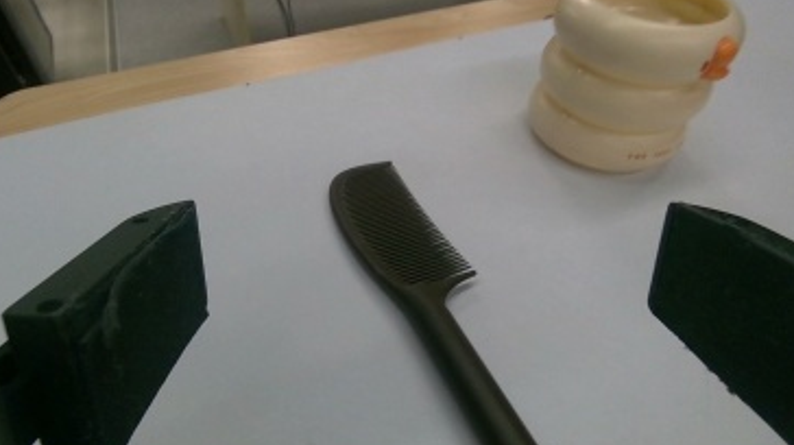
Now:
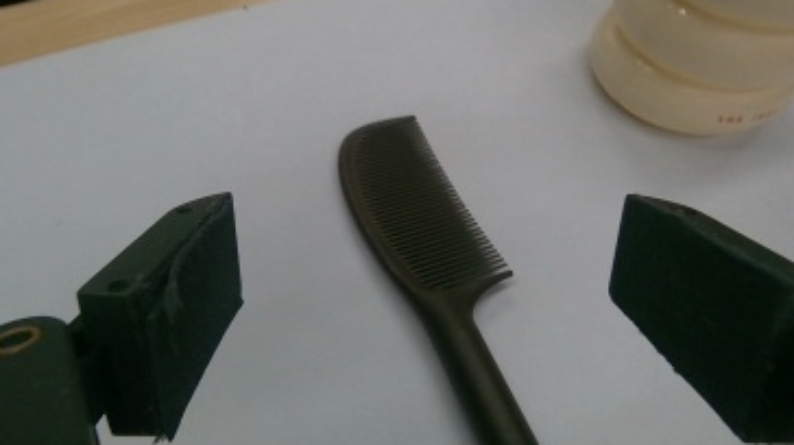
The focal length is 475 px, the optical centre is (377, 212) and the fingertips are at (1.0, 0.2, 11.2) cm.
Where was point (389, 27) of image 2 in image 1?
[367, 98]
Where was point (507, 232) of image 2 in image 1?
[470, 244]
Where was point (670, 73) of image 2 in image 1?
[588, 123]
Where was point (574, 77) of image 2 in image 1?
[518, 133]
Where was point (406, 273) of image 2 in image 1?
[389, 274]
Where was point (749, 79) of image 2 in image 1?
[644, 124]
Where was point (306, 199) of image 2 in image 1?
[302, 224]
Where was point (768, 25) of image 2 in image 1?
[648, 82]
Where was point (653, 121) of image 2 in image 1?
[581, 161]
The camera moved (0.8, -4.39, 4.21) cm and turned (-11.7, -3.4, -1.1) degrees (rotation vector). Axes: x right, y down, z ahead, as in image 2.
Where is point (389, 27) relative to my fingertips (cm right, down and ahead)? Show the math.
In image 1: (367, 98)
Lens distortion: small
With the camera's turn undone = (367, 98) rotated by (11.7, 3.4, 1.1) degrees = (399, -12)
Parallax in y = -12 − 27 = -39 px
Pixels from centre = -12 − 212 = -224 px
Depth = (focal length × move down − pixels from centre × move ahead) / parallax = (475 × (-4.39) − (-224) × 4.21) / (-39) = (-2085.25 − (-943.04)) / (-39) = -1142.21 / (-39) = 29.3 cm
Right of the camera = (x − centre x) × depth / focal length = (389 − 377) × 29.3 / 475 = 0.7 cm
Down from the camera = (y − centre y) × depth / focal length = (27 − 212) × 29.3 / 475 = -11.4 cm
Offset = (right, down, depth) − fingertips = (0.7, -11.4, 29.3) − (1.0, 0.2, 11.2) = (-0.3, -11.6, 18.1) cm
Between the fingers? no
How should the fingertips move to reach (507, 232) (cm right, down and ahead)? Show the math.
In image 1: (470, 244)
Lens distortion: small
With the camera's turn undone = (470, 244) rotated by (11.7, 3.4, 1.1) degrees = (501, 148)
Parallax in y = 148 − 232 = -84 px
Pixels from centre = 148 − 212 = -64 px
Depth = (focal length × move down − pixels from centre × move ahead) / parallax = (475 × (-4.39) − (-64) × 4.21) / (-84) = (-2085.25 − (-269.44)) / (-84) = -1815.81 / (-84) = 21.6 cm
Right of the camera = (x − centre x) × depth / focal length = (507 − 377) × 21.6 / 475 = 5.9 cm
Down from the camera = (y − centre y) × depth / focal length = (232 − 212) × 21.6 / 475 = 0.9 cm
Offset = (right, down, depth) − fingertips = (5.9, 0.9, 21.6) − (1.0, 0.2, 11.2) = (4.9, 0.7, 10.4) cm
Between the fingers? no
